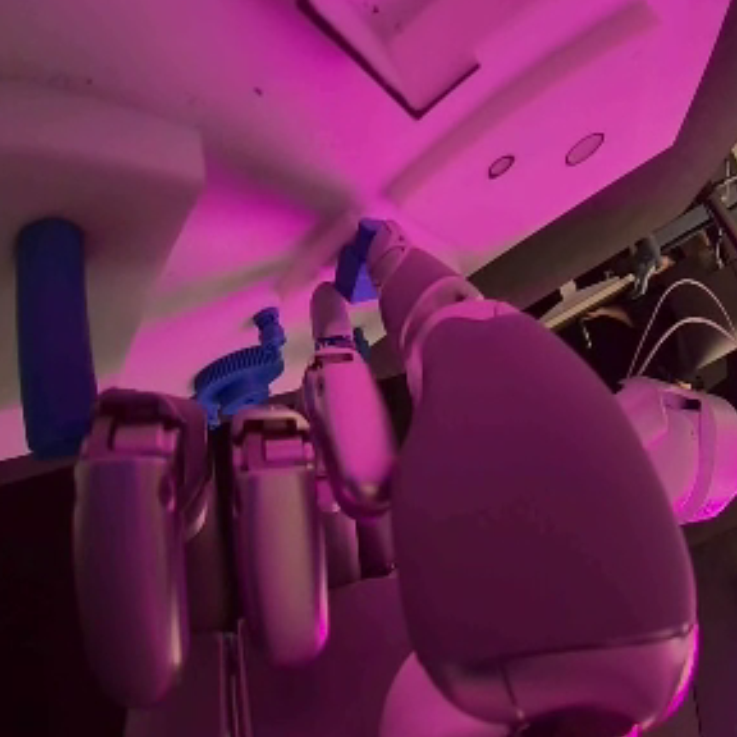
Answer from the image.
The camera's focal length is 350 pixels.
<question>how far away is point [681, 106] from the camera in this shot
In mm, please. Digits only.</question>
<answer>122</answer>
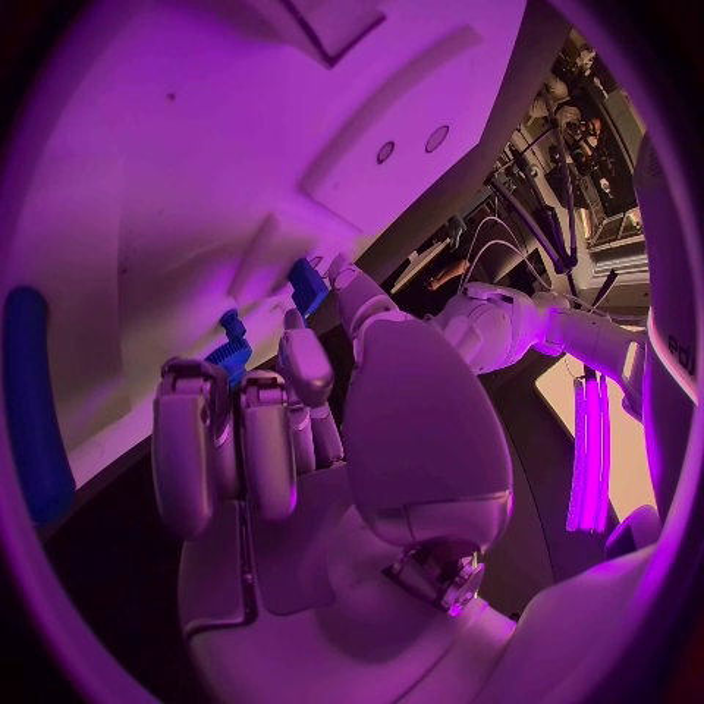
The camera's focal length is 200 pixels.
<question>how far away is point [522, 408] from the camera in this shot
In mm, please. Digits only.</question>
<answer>1627</answer>
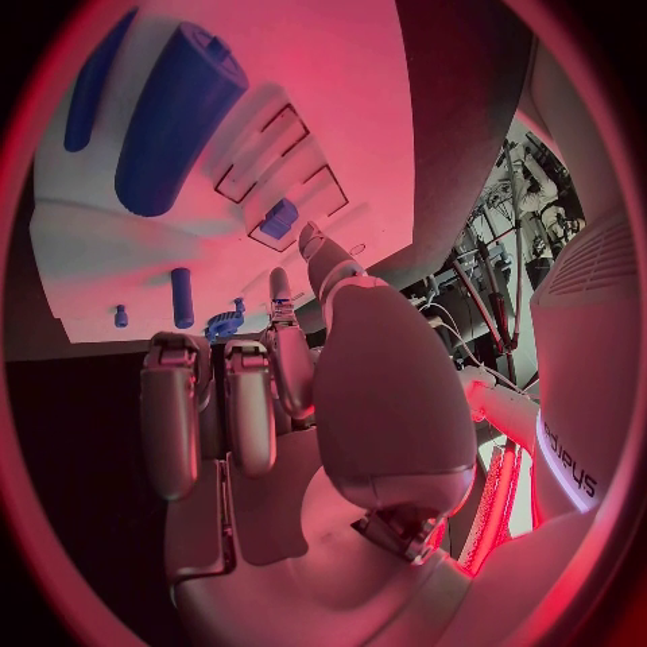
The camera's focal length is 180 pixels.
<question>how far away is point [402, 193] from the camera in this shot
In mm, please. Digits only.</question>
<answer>156</answer>
